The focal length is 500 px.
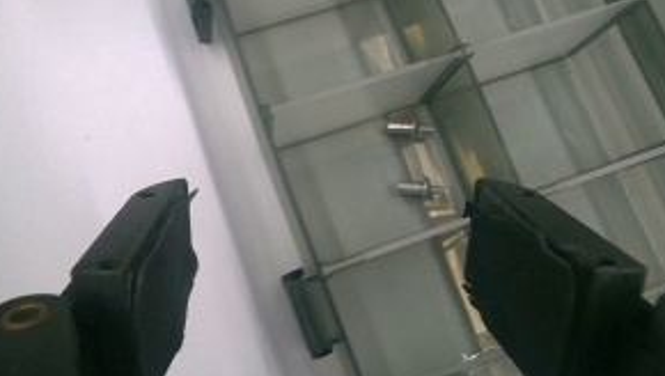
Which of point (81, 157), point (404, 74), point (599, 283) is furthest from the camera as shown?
point (81, 157)

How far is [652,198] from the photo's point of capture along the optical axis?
20.1 cm

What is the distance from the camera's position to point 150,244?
0.07 metres

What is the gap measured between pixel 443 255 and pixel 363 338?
4.2 cm

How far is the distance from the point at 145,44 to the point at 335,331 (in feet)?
0.43

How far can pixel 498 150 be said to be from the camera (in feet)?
0.51

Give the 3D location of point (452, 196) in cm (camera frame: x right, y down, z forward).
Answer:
(4.4, 0.3, 19.0)

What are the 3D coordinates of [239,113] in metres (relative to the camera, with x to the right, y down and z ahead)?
(-0.036, -0.028, 0.187)

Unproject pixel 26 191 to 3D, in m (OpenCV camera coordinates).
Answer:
(-0.111, 0.001, 0.170)

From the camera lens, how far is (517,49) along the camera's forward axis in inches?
6.79

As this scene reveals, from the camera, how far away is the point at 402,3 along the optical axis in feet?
0.61

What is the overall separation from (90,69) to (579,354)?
0.596 feet

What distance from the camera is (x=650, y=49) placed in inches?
6.78

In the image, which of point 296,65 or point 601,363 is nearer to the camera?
point 601,363

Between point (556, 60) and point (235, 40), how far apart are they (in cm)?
13.3

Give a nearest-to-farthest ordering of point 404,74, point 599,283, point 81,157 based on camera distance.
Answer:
point 599,283 → point 404,74 → point 81,157

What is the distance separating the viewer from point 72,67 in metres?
0.18

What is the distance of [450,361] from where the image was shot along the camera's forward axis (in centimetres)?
17.9

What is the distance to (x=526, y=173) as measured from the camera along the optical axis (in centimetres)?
19.7

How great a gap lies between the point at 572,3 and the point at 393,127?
0.318 feet

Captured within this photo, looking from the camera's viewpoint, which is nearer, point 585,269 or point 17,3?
point 585,269

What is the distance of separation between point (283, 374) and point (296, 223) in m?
0.06

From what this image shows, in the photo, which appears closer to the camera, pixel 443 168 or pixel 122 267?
pixel 122 267
